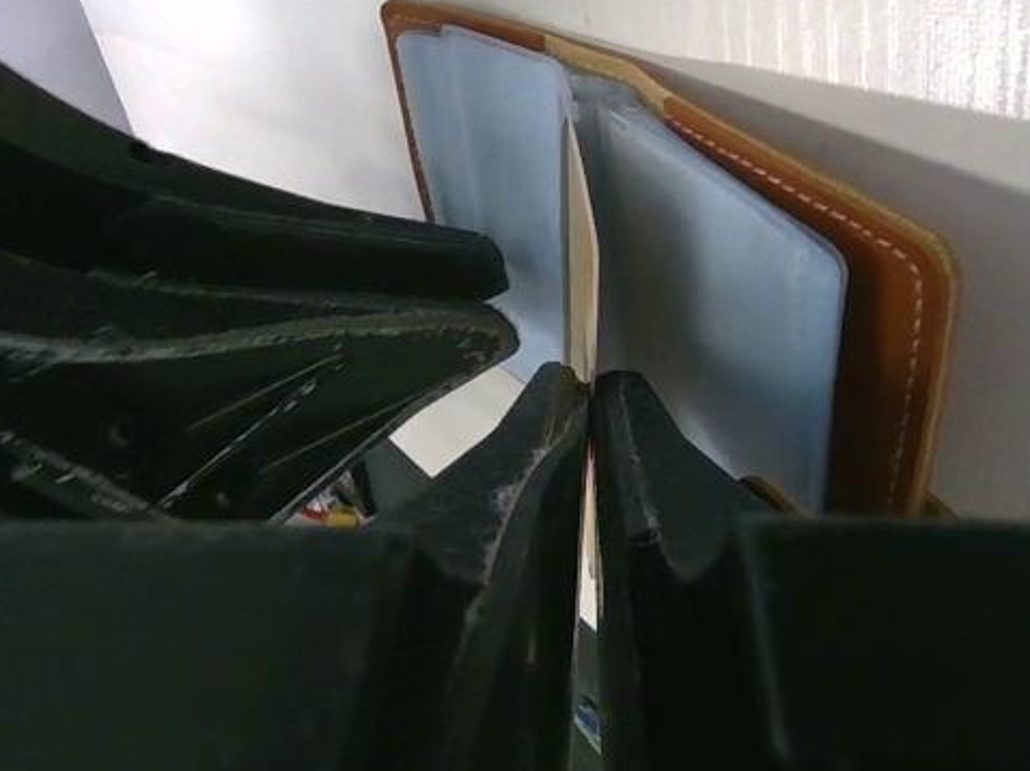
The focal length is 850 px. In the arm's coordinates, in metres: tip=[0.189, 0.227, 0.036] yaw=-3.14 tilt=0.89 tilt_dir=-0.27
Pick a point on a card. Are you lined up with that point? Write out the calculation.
Card: pixel (576, 235)
Going straight down, the gripper lands at: (656, 340)
Gap right in the picture ~ -0.020 m
Gap up in the picture ~ 0.014 m
Picture right, in the arm's axes = (cos(yaw), sin(yaw)) = (cos(-3.14), sin(-3.14)) = (-1.000, -0.002)
Picture up, in the arm's axes = (-sin(yaw), cos(yaw)) = (0.002, -1.000)
Move = gap right * picture right + gap up * picture up = -0.020 * (-1.000, -0.002) + 0.014 * (0.002, -1.000) = (0.020, -0.014) m
Goal = tip + move = (0.189, 0.227) + (0.020, -0.014) = (0.209, 0.213) m
Distance to move = sqrt(0.020**2 + (-0.014)**2) = 0.024 m
Lined up (within 0.02 m)? 0.024 >= 0.02, so no
